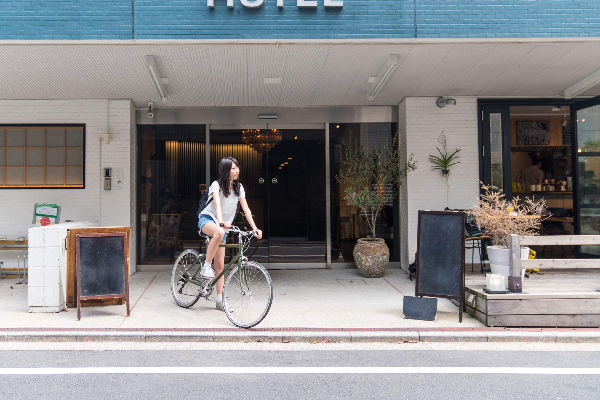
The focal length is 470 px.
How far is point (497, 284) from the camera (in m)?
5.297
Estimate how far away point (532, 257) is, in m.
7.344
